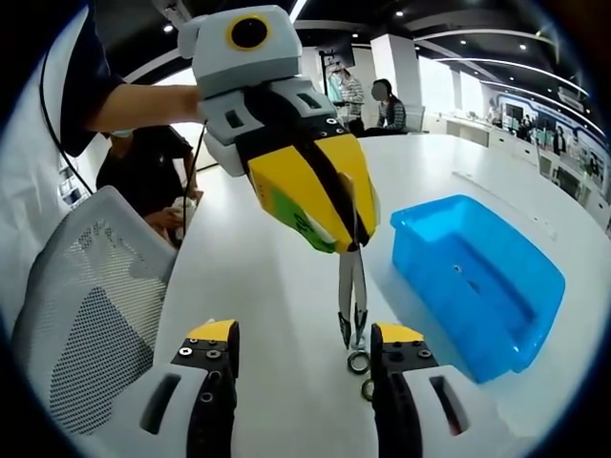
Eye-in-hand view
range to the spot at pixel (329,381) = 11.1 cm
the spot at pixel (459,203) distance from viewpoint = 18.5 cm
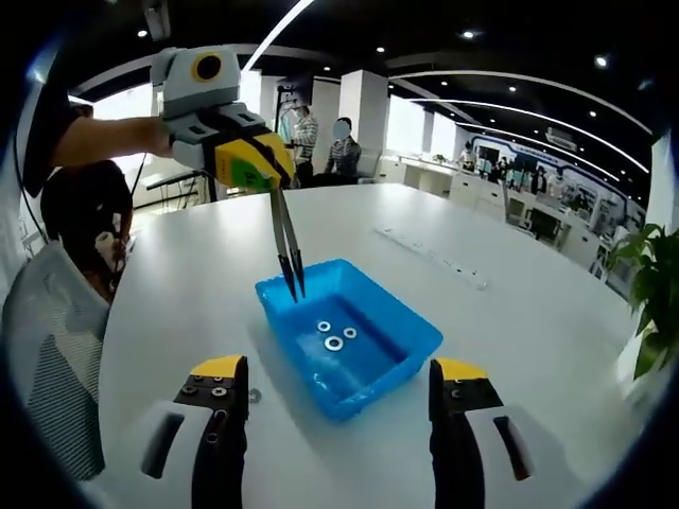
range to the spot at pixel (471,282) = 35.6 cm
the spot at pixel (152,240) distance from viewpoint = 41.2 cm
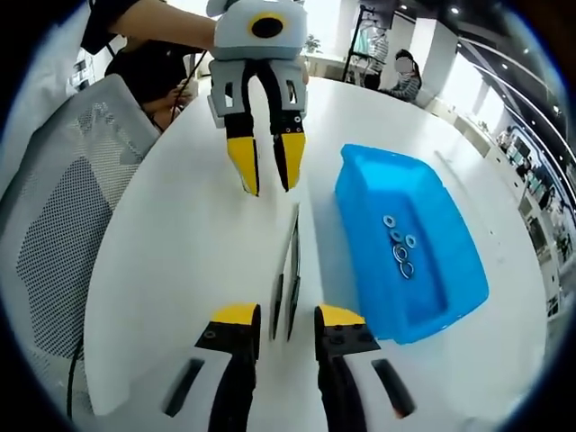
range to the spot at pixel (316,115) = 31.8 cm
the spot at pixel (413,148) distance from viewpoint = 31.3 cm
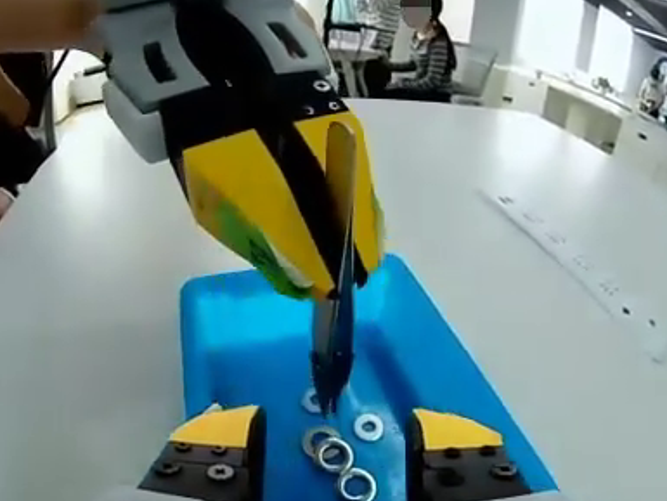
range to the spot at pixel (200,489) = 6.5 cm
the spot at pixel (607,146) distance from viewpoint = 237.9 cm
